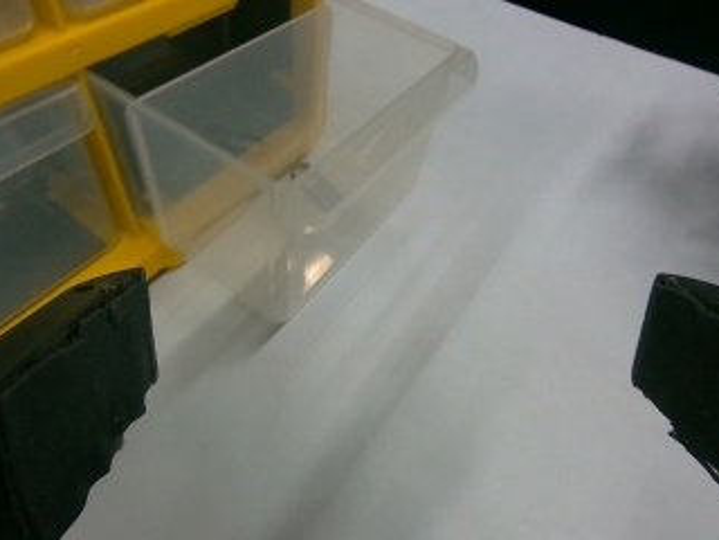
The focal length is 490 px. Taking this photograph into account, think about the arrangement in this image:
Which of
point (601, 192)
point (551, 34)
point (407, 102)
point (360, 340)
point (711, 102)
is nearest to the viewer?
point (407, 102)

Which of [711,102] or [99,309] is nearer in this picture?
[99,309]

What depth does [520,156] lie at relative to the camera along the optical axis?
33.1 cm

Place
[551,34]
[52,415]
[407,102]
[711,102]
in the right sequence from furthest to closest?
[551,34]
[711,102]
[407,102]
[52,415]

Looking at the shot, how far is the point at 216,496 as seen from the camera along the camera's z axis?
0.181m

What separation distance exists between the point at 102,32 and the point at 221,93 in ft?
0.162

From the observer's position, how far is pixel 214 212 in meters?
0.172

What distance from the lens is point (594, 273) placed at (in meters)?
0.271

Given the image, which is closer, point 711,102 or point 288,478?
point 288,478

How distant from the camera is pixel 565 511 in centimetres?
19.1

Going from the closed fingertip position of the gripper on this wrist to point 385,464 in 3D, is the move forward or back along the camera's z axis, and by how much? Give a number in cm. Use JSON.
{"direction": "forward", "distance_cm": 8.2}

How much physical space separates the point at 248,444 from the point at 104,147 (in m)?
0.128

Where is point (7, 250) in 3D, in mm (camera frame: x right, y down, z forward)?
(-127, -7, 172)

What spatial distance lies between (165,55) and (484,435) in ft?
0.660

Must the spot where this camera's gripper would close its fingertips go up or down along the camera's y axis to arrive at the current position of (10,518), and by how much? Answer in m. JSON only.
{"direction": "down", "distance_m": 0.022}

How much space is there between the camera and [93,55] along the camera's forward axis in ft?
0.518

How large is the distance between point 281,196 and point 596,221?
0.228m

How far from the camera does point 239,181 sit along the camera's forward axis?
0.148 m

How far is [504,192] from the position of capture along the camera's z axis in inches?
12.07

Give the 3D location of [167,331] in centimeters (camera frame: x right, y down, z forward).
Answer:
(-8.8, 2.8, 22.2)

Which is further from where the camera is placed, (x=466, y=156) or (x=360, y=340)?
(x=466, y=156)

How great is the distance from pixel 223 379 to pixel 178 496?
49 millimetres

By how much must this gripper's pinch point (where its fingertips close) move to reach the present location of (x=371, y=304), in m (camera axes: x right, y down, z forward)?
(-0.001, 0.010, 0.130)

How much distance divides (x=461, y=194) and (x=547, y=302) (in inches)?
3.38

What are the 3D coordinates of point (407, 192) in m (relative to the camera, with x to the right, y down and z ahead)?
(0.028, -0.045, 0.283)

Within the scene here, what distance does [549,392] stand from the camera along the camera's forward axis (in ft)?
0.731

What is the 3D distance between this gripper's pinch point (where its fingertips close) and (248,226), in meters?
0.071
